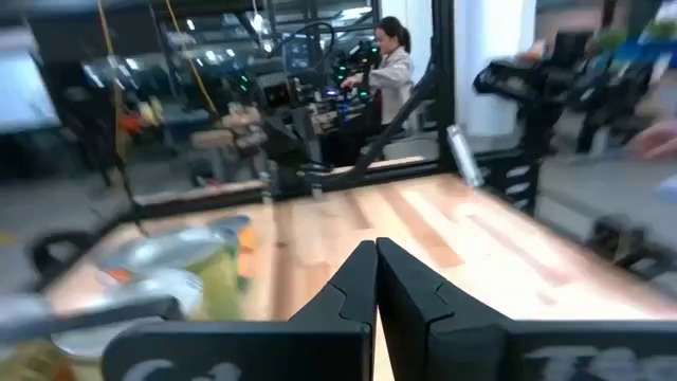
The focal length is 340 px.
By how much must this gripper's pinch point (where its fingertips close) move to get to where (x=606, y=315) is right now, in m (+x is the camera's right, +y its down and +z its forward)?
(0.246, 0.099, 0.218)

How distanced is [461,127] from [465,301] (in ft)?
2.546

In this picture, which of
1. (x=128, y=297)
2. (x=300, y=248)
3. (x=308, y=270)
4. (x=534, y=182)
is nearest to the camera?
(x=128, y=297)

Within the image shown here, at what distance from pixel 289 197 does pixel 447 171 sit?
37.5 cm

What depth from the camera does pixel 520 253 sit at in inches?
17.65

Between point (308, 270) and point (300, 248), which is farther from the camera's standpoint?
point (300, 248)

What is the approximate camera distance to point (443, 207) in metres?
0.617

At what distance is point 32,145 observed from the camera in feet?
11.344

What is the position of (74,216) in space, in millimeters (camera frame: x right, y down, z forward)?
(-2208, 186, 2800)

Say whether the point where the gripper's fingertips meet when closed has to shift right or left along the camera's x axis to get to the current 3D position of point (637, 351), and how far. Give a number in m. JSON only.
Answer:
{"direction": "right", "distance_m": 0.021}

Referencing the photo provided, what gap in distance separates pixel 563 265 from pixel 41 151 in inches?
180.29

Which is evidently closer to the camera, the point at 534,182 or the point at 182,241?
the point at 182,241

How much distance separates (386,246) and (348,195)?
63.8cm

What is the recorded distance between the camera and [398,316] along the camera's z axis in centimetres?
7.8

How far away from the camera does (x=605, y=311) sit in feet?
1.096

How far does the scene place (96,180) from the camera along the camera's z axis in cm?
356.8

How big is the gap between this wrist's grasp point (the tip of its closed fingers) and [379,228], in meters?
0.465

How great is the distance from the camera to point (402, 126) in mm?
779

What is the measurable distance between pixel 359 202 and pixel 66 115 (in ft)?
12.575

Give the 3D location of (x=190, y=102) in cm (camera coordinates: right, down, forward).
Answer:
(-151.5, -92.1, 342.3)

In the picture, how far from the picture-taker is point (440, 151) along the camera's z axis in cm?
80.4

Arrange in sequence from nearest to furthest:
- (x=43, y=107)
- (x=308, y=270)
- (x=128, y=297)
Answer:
(x=128, y=297) < (x=308, y=270) < (x=43, y=107)

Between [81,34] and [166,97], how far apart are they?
0.861 metres

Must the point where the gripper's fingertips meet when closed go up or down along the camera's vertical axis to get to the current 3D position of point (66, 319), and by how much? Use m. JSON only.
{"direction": "down", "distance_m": 0.020}

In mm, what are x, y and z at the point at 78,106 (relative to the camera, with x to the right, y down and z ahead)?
(-2541, -846, 3274)

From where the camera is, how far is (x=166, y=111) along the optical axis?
3.428 metres

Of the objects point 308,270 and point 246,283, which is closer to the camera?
point 246,283
